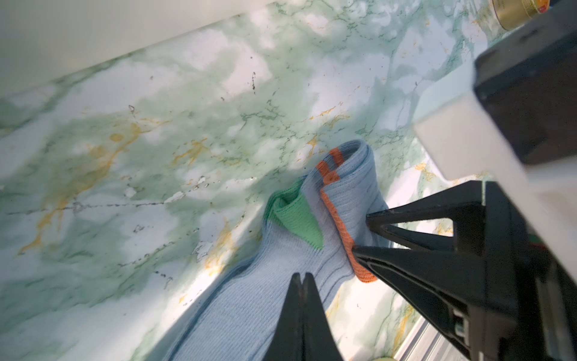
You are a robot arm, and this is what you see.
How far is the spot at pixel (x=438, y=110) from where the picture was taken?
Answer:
~6.5 centimetres.
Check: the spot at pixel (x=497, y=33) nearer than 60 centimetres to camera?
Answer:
Yes.
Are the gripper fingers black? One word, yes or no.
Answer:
Yes
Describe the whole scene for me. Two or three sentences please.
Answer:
A light blue-grey sock with a green patch and orange trim lies on a white and green marble-patterned surface with yellow-brown veins. Black gripper fingers reach in from the right and bottom, close to the sock. Part of a gold-coloured metallic object shows in the top right corner.
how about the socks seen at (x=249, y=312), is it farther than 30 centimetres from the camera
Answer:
No.
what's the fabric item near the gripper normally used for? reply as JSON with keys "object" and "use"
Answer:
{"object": "sock", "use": "worn on the foot for warmth and comfort"}
